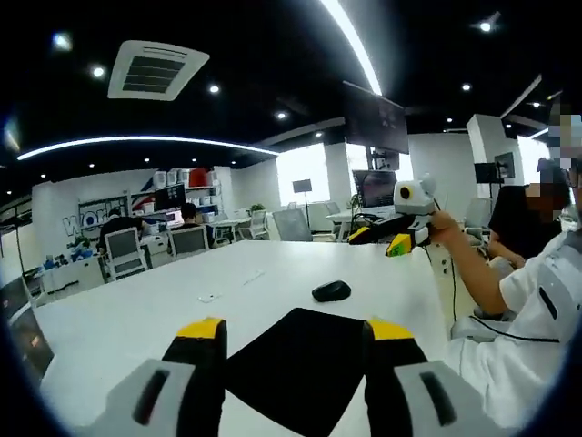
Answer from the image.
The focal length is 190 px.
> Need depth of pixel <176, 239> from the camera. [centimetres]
176.2cm
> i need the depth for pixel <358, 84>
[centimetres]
232.3cm
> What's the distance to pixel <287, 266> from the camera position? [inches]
28.7in
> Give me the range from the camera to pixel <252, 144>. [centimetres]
488.1cm
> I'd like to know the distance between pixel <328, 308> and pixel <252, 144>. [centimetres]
532.4cm
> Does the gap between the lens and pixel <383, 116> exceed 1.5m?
no
